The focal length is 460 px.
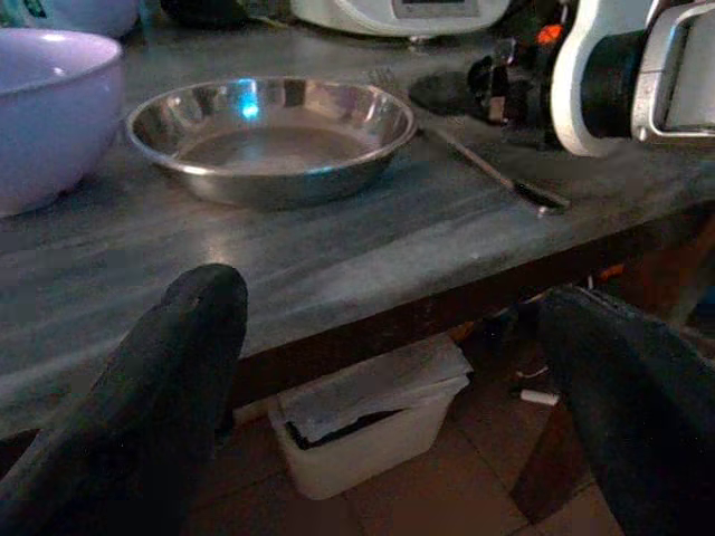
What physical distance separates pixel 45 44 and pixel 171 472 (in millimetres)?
273

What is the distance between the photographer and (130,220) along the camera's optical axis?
0.700 ft

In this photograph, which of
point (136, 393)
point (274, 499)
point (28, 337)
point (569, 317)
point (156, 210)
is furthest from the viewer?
point (274, 499)

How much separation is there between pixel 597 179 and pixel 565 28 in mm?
83

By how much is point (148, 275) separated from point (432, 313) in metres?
0.119

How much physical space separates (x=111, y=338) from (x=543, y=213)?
0.637 ft

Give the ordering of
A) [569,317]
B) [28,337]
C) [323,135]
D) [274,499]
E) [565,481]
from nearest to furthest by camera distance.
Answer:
[569,317]
[28,337]
[323,135]
[565,481]
[274,499]

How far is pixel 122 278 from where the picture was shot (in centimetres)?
18.1

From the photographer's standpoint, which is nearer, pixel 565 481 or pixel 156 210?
pixel 156 210

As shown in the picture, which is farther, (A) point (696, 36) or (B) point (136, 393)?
(A) point (696, 36)

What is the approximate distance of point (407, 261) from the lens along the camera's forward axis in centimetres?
19.4

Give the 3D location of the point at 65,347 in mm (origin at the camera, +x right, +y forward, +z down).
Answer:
(-100, 152, 27)

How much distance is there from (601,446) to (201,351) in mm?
70

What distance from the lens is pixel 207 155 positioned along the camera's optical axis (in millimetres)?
254

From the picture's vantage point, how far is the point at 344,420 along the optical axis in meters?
0.666

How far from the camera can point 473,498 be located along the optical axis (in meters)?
0.818

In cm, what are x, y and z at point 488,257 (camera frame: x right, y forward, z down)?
(5.6, 19.9, -0.5)

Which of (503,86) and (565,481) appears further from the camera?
(565,481)

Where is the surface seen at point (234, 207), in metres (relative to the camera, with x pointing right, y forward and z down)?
(-0.063, 0.225, -0.030)

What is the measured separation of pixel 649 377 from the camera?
0.068 meters

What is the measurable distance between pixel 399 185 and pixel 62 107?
0.154 m

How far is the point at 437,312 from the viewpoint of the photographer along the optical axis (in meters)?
0.198

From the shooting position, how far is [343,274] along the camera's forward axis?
0.187m
